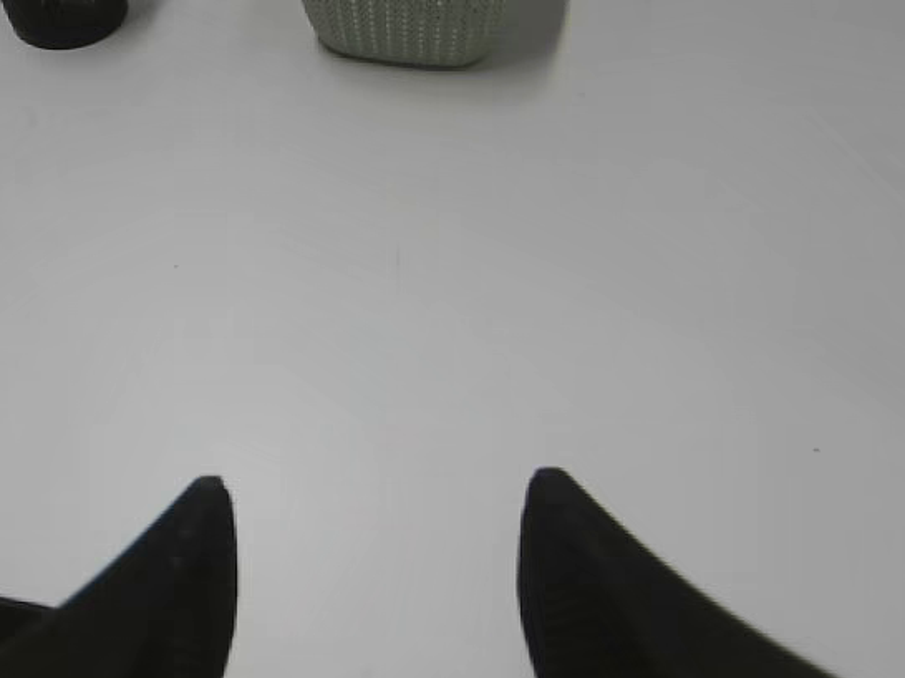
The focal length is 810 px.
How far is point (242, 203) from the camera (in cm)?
45.8
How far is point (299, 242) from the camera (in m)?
0.442
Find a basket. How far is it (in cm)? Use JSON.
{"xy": [395, 32], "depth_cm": 49.1}
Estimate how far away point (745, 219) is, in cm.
44.6
